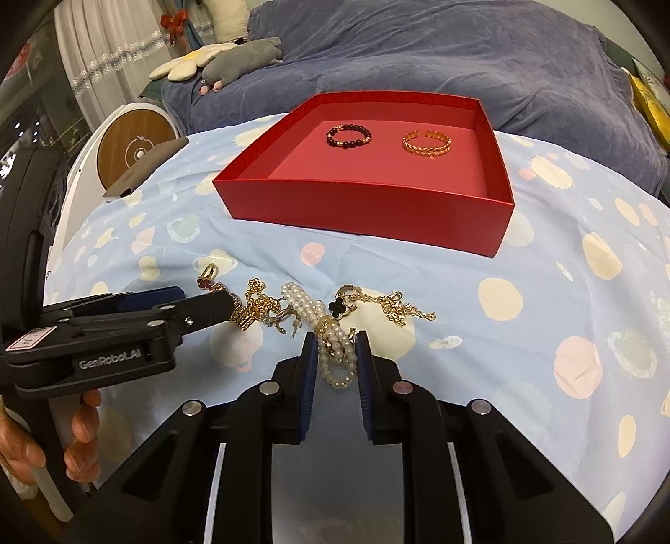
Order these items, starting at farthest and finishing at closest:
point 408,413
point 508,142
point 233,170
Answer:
point 508,142, point 233,170, point 408,413

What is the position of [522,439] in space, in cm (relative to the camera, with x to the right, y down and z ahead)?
(5.2, 4.7, 4.6)

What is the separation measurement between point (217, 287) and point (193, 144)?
0.439 meters

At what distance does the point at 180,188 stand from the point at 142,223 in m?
0.075

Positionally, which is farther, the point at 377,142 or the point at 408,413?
the point at 377,142

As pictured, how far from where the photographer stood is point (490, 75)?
1.681 ft

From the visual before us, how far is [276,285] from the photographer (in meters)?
0.183

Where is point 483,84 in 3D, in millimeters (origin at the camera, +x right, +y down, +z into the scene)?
(433, -547, 510)

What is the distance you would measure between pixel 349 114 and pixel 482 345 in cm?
35.0

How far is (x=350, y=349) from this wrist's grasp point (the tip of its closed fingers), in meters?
0.008

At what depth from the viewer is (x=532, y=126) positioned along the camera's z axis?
501 mm

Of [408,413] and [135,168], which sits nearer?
[408,413]

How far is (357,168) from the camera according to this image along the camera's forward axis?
10.14 inches

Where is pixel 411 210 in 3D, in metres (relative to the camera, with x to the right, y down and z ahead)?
(0.050, -0.040, 0.159)

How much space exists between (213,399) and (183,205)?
25.1 cm

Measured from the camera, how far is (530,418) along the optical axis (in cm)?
9.7

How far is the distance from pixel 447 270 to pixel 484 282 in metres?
0.028

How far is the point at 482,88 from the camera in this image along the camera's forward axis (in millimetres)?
513

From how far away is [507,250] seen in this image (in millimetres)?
167

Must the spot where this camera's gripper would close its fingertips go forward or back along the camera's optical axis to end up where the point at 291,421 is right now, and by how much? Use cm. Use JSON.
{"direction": "back", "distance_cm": 6.2}

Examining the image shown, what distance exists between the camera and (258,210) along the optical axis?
0.702 ft

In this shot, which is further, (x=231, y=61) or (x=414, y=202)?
(x=231, y=61)

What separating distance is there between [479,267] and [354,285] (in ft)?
0.297

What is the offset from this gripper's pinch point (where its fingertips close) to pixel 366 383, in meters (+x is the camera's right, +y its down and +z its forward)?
(0.010, 0.002, -0.045)

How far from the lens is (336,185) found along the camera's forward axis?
0.537 feet

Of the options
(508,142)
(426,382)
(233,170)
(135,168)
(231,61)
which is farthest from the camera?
(231,61)

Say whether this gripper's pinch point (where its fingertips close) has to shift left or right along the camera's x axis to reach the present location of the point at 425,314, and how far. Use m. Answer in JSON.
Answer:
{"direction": "right", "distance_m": 0.054}
